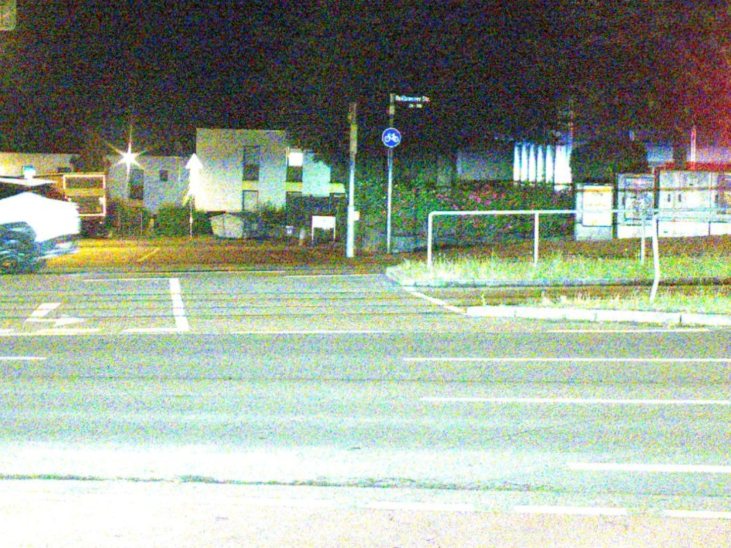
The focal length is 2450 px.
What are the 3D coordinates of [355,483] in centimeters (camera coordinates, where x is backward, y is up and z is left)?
(-1274, -108, 5)

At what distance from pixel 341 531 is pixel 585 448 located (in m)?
3.76

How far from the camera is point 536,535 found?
11025mm

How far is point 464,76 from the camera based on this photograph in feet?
190

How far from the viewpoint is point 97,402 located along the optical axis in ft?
55.0

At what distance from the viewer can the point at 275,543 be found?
10599 mm

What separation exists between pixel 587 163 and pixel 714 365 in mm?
43602

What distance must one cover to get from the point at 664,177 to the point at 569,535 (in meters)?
42.2

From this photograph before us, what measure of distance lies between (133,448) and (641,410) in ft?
13.6

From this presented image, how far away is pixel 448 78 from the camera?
5820 centimetres

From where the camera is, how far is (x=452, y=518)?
1151 centimetres

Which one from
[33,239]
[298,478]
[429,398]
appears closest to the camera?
[298,478]

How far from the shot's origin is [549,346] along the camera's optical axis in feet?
70.6

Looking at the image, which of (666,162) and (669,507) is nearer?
(669,507)

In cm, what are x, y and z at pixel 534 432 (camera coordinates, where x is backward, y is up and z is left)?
(-1540, -98, -106)

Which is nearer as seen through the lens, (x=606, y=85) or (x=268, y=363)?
(x=268, y=363)

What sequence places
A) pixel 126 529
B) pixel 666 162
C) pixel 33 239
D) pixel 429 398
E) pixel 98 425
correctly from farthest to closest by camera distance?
pixel 666 162, pixel 33 239, pixel 429 398, pixel 98 425, pixel 126 529

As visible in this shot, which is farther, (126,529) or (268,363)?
(268,363)

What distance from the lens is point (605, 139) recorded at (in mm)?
63374

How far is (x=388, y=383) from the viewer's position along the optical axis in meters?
18.5

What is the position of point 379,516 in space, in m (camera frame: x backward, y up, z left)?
(-11.63, -1.14, -0.06)

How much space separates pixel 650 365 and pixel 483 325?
497 cm

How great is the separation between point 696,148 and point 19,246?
2765cm
